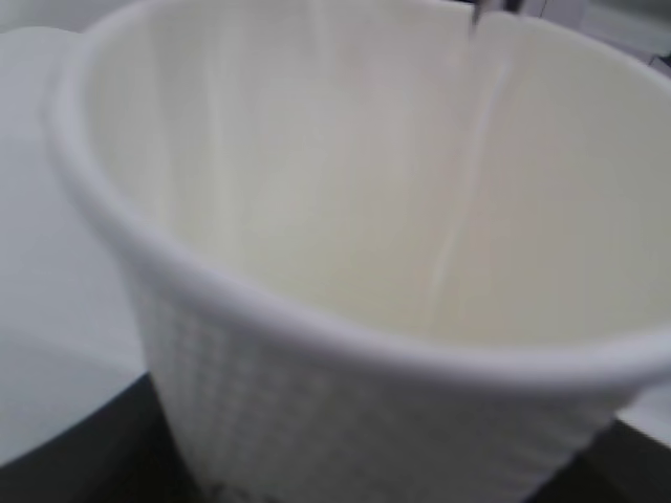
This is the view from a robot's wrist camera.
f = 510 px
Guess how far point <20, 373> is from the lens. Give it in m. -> Roughly 0.215 metres.
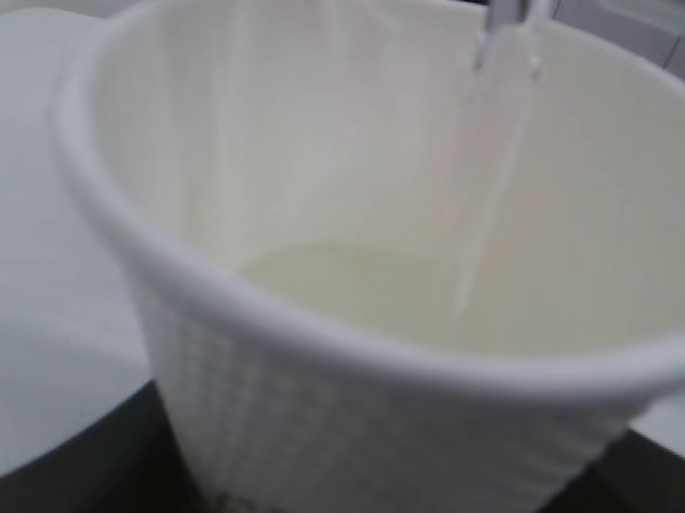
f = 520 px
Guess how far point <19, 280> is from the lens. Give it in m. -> Roughly 0.246 metres.
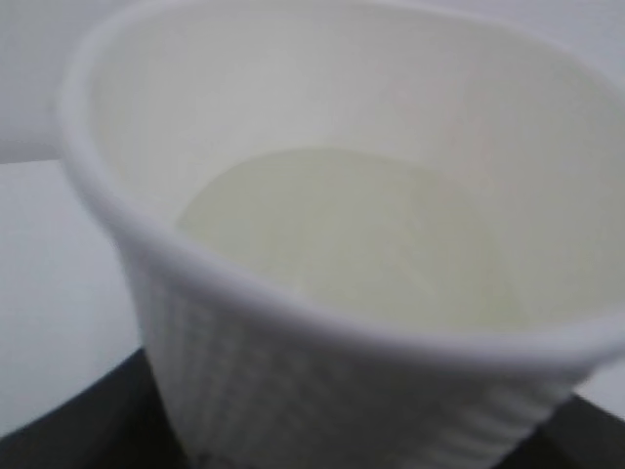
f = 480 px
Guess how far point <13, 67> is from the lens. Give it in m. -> Roughly 0.288 metres.
